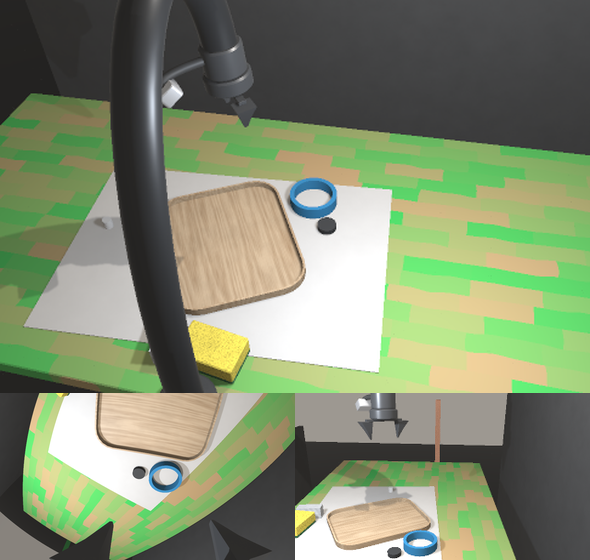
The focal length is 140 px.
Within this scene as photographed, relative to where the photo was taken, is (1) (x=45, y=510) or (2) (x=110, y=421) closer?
(2) (x=110, y=421)

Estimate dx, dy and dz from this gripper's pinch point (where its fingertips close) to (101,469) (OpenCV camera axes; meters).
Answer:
(-0.152, -0.060, 0.309)

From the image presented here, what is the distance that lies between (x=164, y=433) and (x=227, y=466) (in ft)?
0.712

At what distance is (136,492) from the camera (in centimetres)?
45.9

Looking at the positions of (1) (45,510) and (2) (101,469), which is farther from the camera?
(1) (45,510)

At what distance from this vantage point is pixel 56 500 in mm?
526

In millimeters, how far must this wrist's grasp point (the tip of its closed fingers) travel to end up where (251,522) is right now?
516

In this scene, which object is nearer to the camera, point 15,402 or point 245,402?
point 245,402

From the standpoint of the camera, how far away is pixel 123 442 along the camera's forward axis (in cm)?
36.2

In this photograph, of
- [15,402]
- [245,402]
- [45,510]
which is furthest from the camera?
[45,510]

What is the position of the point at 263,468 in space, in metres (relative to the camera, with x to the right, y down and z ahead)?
(0.391, -0.029, 0.372)

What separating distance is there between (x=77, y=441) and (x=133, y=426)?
0.559 ft

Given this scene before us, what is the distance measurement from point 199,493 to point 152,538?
32.3 cm

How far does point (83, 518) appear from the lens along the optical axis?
1.892 ft

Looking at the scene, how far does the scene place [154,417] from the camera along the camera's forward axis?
0.320 metres

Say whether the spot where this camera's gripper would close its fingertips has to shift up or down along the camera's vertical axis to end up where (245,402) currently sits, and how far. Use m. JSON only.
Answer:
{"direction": "up", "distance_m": 0.226}

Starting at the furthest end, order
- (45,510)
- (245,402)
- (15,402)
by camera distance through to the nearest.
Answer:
(45,510)
(15,402)
(245,402)

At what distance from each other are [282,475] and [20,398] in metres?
1.118

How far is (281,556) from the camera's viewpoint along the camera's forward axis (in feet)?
0.830

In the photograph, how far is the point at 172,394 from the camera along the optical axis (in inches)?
11.23

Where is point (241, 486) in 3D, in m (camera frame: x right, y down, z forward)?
(0.325, 0.034, 0.421)

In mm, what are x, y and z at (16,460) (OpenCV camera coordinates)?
(-791, -95, 605)

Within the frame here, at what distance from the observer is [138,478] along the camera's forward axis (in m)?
0.429

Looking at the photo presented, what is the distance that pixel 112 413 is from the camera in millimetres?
319

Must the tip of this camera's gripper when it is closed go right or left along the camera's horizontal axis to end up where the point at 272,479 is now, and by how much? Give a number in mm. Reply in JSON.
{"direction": "right", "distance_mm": 492}

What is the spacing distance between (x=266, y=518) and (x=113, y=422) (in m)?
0.590

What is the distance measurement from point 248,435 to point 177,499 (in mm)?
300
